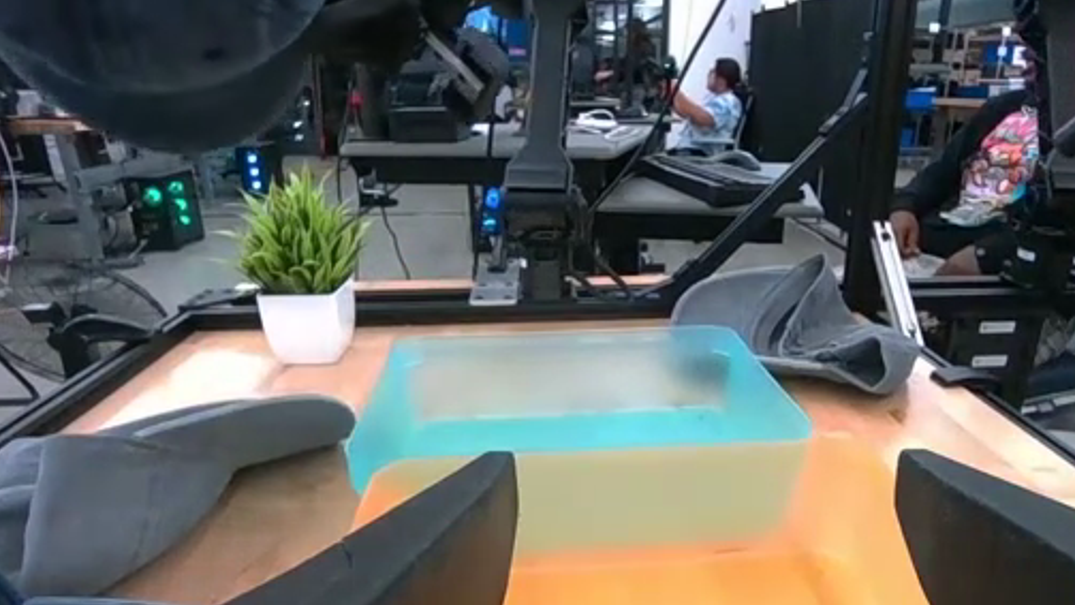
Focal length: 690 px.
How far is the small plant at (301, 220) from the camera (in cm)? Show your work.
True span ≈ 10.5 cm
Edges: (301, 174), (301, 293)
Span in the image = 293 − 174 = 119 px
Depth = focal length × true span / span in the image = 690 × 10.5 / 119 = 60.9 cm
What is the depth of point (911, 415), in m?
0.557
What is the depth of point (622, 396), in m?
0.555
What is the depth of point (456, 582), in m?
0.081
